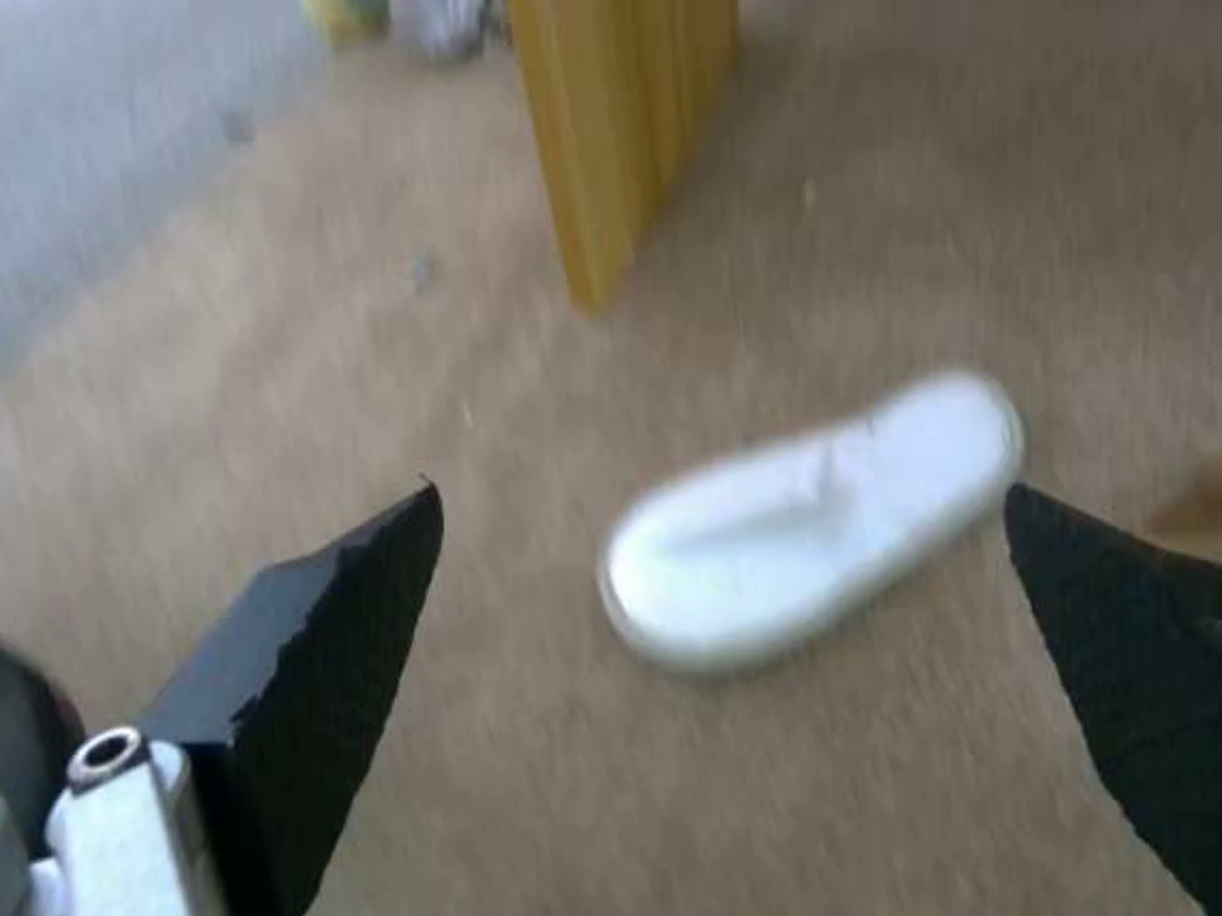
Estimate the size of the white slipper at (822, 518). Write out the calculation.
Actual size ~ 26.0 cm
Edges: (613, 624), (1019, 420)
Apparent size = sqrt((1019 - 613)**2 + (624 - 420)**2) = 454 px
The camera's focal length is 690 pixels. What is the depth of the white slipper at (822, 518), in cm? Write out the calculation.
Distance from the camera = focal length * actual size / apparent size = 690 * 26.0 / 454 = 39.5 cm
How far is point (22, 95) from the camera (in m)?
1.080
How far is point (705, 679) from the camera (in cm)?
37.9
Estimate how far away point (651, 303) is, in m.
0.557
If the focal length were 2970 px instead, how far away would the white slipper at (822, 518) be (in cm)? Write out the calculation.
Distance from the camera = focal length * actual size / apparent size = 2970 * 26.0 / 454 = 170.1 cm
